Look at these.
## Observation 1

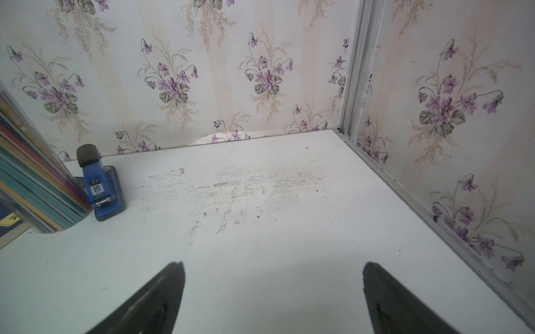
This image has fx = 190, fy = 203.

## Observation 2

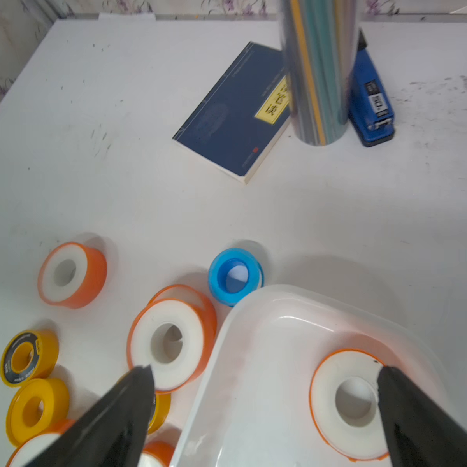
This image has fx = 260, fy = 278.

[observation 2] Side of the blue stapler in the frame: right.
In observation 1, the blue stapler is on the left.
